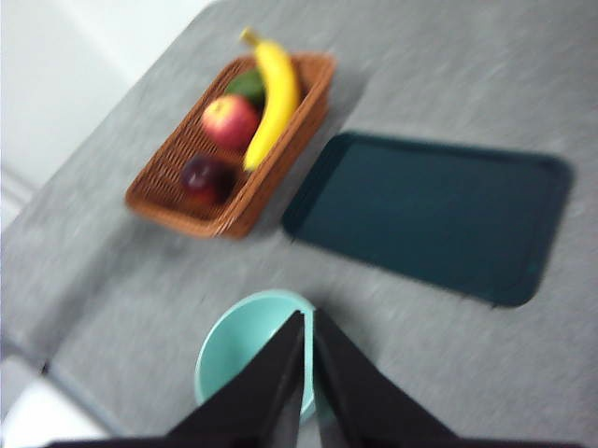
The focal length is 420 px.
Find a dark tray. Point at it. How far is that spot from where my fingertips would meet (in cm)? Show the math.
Where the fingertips would meet: at (309, 323), depth ≈ 12.3 cm
Dark tray: at (435, 214), depth ≈ 42.0 cm
Forward = object depth - fingertip depth = 42.0 - 12.3 = 29.7 cm
Right of the fingertips ≈ 12.8 cm
Down from the fingertips ≈ -3.8 cm
Straight-line distance = √(forward² + right² + down²) = √(29.7² + 12.8² + (-3.8)²) = 32.6 cm
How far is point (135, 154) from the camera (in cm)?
71.6
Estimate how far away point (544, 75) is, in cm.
46.8
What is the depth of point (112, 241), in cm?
60.7
